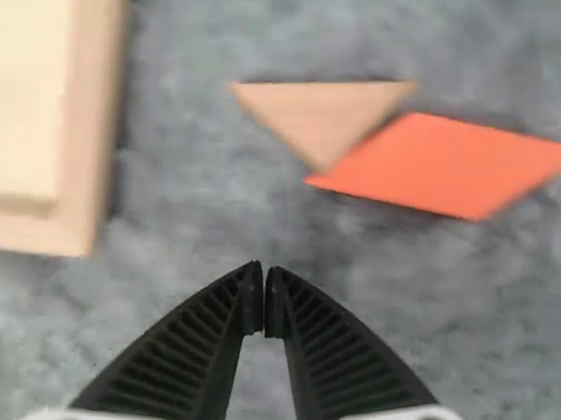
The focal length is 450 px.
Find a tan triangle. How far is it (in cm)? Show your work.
Pixel: (322, 113)
Edge pixels: (322, 83), (323, 171)
Size in pixels = √((323 − 322)² + (171 − 83)²) = 88 px
Actual size ≈ 2.3 cm
Depth = focal length × actual size ÷ size in pixels = 450 × 2.3 ÷ 88 = 11.8 cm
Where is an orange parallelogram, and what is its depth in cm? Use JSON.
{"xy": [447, 162], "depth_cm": 12.3}
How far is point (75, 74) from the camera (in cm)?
11.8
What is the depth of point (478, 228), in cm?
13.3
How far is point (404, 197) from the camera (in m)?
0.125
